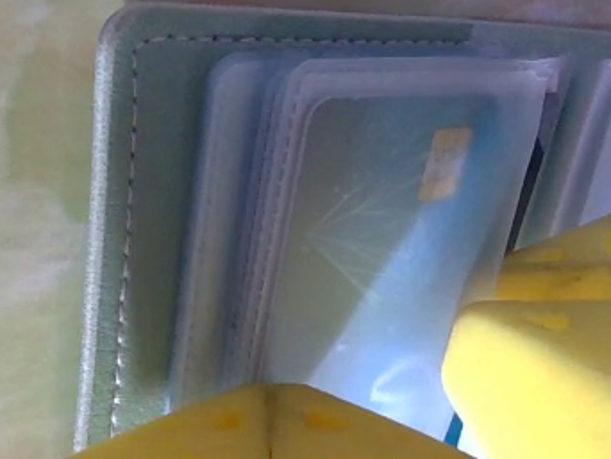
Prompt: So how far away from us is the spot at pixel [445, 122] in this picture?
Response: It's about 3.8 inches away.

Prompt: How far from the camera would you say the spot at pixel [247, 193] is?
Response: Looks like 3.4 inches.

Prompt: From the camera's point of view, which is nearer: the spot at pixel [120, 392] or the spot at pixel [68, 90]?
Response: The spot at pixel [68, 90], it seems.

